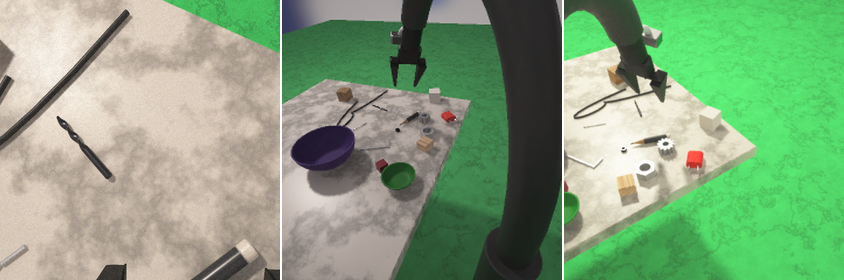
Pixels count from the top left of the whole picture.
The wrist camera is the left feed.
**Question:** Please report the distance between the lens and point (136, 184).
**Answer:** 22.6 centimeters

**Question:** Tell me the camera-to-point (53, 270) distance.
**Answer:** 22.3 centimeters

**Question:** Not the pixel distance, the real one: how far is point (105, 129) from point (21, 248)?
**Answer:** 11.9 centimeters

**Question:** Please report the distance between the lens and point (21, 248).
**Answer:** 22.8 centimeters

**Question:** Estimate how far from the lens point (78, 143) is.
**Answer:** 24.4 centimeters

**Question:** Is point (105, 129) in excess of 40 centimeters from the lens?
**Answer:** no

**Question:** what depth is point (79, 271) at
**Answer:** 21.9 centimeters

